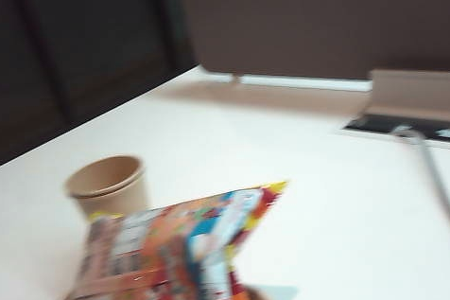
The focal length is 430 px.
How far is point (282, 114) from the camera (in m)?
0.723
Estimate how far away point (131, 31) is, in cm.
340.9
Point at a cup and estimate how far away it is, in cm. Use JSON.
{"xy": [102, 177], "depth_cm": 45.9}
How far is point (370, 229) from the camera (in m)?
0.431
